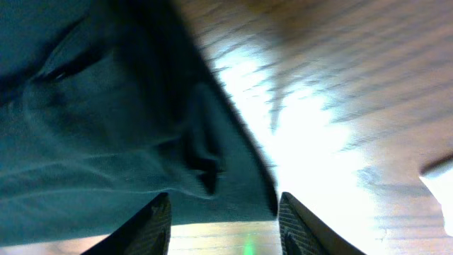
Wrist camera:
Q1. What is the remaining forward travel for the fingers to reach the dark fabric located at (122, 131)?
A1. 18 millimeters.

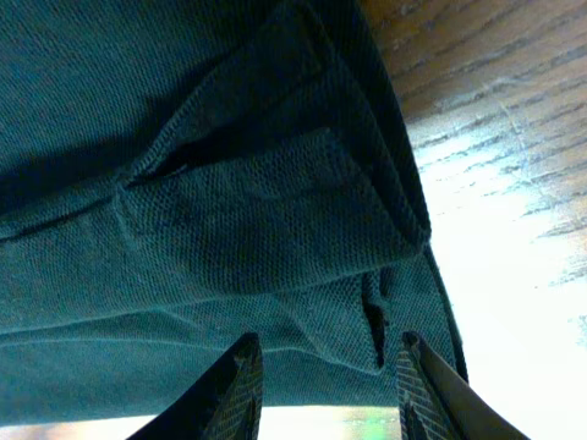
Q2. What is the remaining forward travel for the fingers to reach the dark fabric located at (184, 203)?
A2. 14 millimeters.

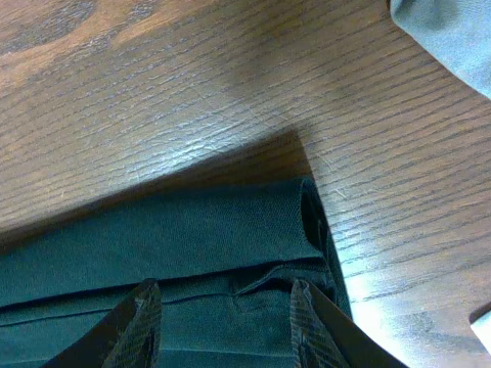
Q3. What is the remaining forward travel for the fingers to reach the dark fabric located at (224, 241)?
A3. 61 millimeters.

